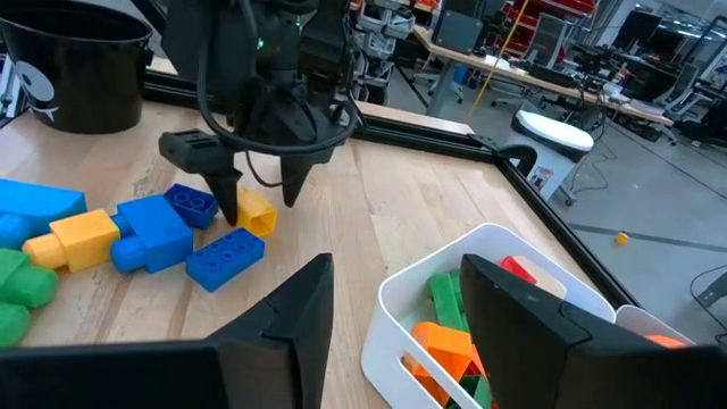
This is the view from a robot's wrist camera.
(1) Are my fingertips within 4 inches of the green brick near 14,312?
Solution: No.
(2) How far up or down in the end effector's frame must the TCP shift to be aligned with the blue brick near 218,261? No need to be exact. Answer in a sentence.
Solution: The up/down move of the end effector in its own frame that lines it up with the blue brick near 218,261 is 4 inches down.
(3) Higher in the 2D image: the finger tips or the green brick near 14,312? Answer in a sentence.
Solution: In the 2D image, the finger tips appear higher than the green brick near 14,312.
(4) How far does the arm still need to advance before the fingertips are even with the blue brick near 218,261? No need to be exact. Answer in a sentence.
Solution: The blue brick near 218,261 lies ahead of the gripper tips, along the gripper axis, by 7 inches.
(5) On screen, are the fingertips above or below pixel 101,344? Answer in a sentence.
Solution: In the photo, the fingertips are above pixel 101,344.
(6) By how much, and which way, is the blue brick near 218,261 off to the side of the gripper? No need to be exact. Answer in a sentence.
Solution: I need to move sideways to line up with the blue brick near 218,261, and the move is 5 inches left.
